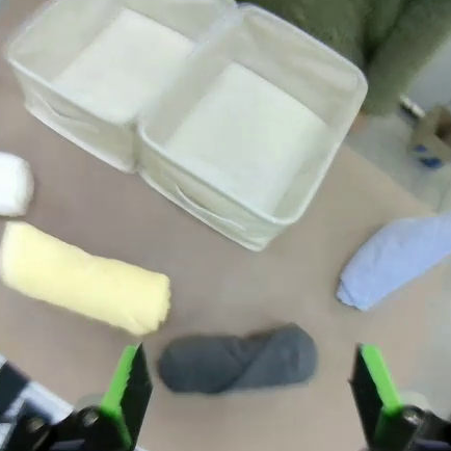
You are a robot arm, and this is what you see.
longest dimension the grey roll at (237, 359)
Roughly is fine. Write numbers in words.

Eight inches.

What depth does the camera see the grey roll at (237, 359) at? Roughly is fine. Write numbers in words.

Eighteen inches.

